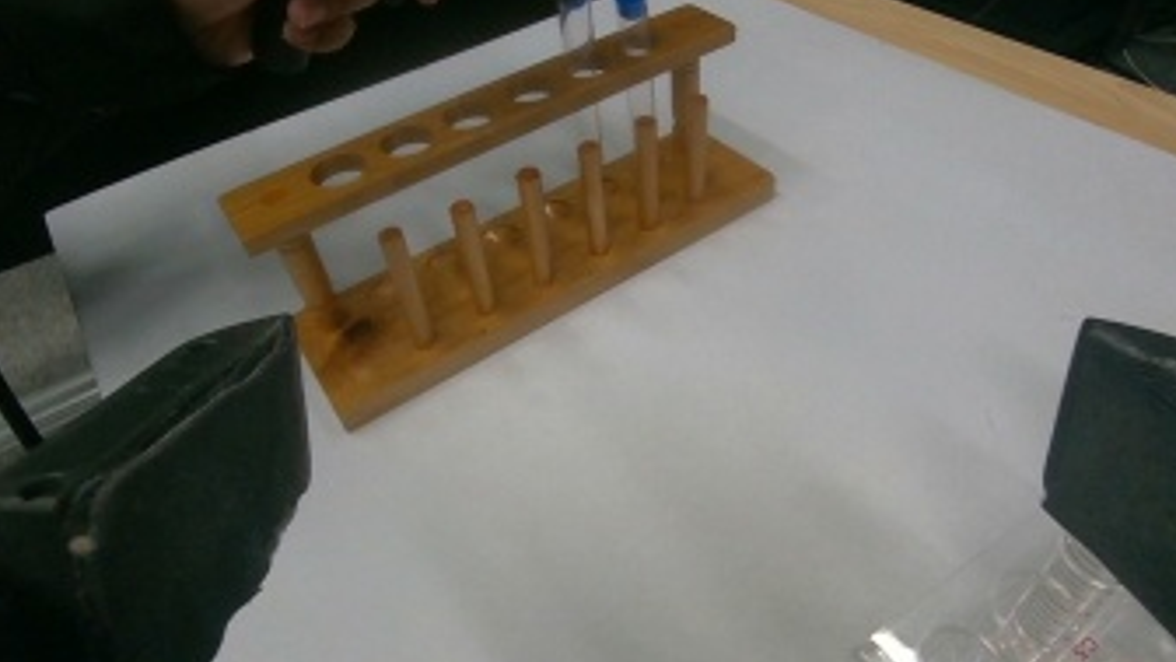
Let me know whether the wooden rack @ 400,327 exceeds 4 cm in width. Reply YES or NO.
YES
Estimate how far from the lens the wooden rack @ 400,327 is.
Close to 33.2 cm.
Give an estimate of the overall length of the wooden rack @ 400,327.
About 21.3 cm, I think.
